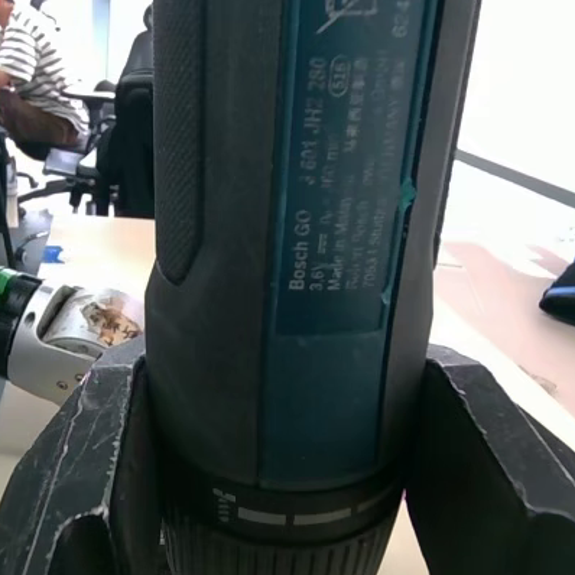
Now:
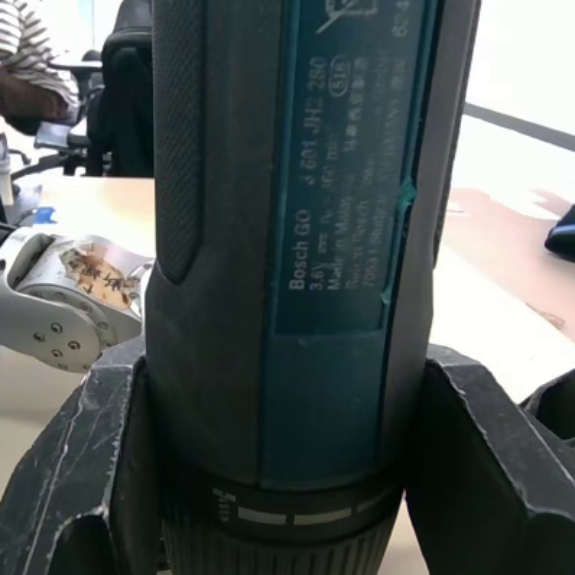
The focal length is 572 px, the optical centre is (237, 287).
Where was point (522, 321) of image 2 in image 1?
[515, 384]
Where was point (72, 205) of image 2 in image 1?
[82, 246]
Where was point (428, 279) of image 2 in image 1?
on the gripper
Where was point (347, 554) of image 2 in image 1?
on the gripper
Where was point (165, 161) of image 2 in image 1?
on the gripper
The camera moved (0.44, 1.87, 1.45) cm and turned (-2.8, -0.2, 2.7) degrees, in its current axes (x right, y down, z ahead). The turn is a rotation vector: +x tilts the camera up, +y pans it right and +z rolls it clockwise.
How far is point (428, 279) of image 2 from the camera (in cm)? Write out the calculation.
Same point in image 1: it moves with the camera, so can't triangulate
Depth ≈ 6.6 cm
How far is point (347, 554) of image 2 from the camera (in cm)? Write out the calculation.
Same point in image 1: it moves with the camera, so can't triangulate
Depth ≈ 7.7 cm
